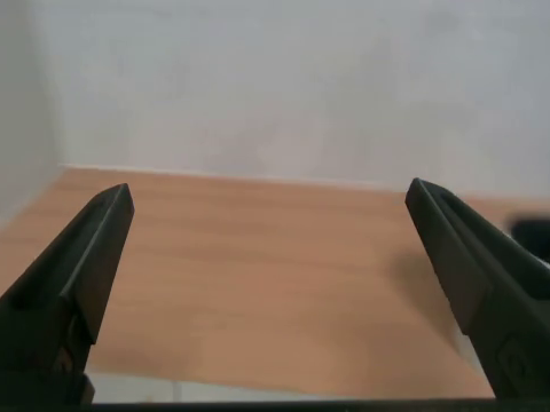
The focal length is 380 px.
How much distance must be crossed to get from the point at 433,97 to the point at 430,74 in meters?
0.056

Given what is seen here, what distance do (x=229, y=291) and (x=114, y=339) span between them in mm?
195

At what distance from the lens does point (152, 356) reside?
1.631 feet

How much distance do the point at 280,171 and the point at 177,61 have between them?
37.4cm

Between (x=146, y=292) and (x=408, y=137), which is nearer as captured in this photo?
(x=146, y=292)

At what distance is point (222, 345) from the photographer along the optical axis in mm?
528

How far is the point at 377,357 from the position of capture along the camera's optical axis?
1.771 ft

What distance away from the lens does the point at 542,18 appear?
2.690 feet

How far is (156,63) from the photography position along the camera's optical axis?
852 mm

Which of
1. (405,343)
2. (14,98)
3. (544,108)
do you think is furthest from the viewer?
(544,108)

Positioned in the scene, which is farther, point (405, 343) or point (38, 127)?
point (38, 127)

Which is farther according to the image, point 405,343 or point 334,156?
point 334,156

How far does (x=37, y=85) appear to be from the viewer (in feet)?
2.723

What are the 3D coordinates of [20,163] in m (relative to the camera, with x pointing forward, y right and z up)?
(0.796, -0.581, 0.098)

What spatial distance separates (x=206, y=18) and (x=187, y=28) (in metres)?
0.048

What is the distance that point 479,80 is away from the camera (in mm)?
886

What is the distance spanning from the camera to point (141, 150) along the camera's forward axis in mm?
967

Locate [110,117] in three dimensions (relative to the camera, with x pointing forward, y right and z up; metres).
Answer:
(0.917, -0.420, 0.226)

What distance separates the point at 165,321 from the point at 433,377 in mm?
390

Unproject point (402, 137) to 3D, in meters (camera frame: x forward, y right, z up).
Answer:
(0.958, 0.315, 0.169)

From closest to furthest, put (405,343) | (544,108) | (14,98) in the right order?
(405,343) < (14,98) < (544,108)

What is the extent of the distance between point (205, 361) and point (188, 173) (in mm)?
598

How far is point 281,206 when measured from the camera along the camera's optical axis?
34.96 inches
